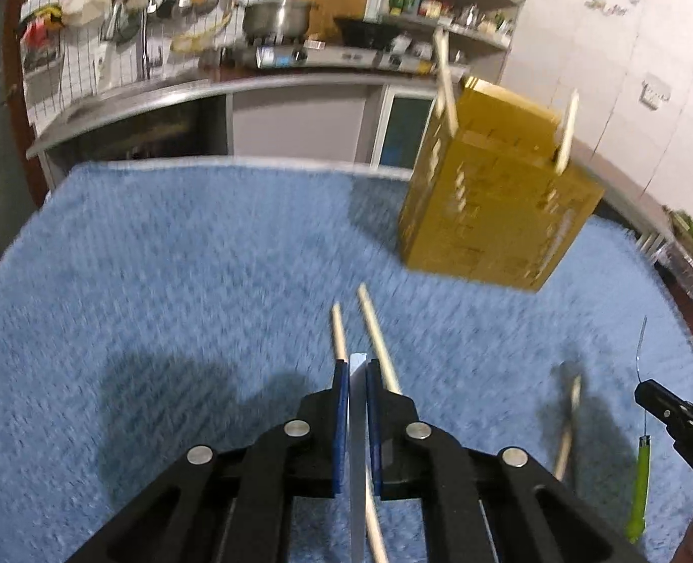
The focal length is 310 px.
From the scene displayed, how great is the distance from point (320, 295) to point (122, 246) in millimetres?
196

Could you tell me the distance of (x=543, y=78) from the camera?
3.667ft

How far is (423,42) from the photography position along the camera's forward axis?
133.2 cm

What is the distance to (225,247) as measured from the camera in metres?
0.25

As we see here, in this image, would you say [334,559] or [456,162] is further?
[456,162]

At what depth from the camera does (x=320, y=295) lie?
0.23m

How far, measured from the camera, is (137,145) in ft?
2.31

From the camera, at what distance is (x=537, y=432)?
17.4 cm

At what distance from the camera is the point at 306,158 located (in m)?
1.12

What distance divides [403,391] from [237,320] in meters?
0.12

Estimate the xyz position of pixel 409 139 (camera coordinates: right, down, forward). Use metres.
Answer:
(0.274, -0.635, 1.270)

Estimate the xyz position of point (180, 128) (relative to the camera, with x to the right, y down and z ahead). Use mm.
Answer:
(-508, -468, 771)

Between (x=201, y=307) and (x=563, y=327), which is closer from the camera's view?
(x=201, y=307)

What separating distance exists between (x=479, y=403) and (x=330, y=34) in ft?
5.21

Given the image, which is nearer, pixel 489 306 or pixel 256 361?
pixel 256 361

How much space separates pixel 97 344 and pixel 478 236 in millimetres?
308

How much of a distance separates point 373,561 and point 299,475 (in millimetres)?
113

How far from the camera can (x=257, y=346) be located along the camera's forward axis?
0.20 m

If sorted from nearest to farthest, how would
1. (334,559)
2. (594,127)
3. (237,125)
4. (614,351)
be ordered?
(334,559) < (614,351) < (237,125) < (594,127)

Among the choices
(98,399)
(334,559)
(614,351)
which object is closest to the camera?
(334,559)

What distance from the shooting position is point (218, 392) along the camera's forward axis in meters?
0.17

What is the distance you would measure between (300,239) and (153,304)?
0.14 metres

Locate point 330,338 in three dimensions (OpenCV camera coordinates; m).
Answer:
(-0.011, 0.038, 0.209)
